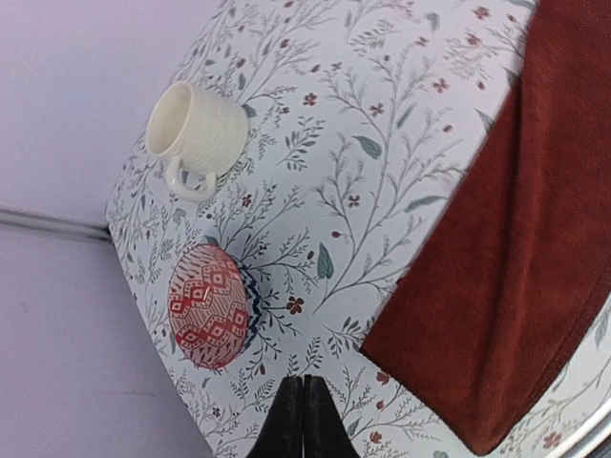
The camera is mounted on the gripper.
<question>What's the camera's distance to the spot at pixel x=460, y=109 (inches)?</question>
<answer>About 9.2 in.</answer>
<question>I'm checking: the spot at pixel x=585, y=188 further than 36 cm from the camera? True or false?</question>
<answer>false</answer>
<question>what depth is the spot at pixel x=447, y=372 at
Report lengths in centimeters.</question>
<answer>I'd say 20.8 cm.</answer>
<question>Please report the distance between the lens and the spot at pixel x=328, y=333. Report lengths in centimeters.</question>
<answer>Close to 27.2 cm.</answer>
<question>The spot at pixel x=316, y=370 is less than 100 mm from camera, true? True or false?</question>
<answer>false</answer>
